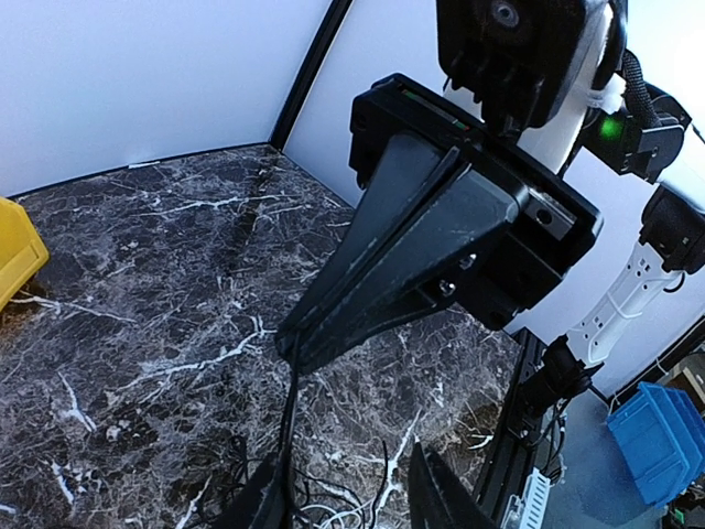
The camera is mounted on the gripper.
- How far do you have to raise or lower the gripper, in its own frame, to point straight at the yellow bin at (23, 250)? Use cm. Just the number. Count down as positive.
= 2.2
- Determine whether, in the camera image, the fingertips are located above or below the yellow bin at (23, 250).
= below
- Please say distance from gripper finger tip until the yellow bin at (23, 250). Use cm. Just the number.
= 41.2
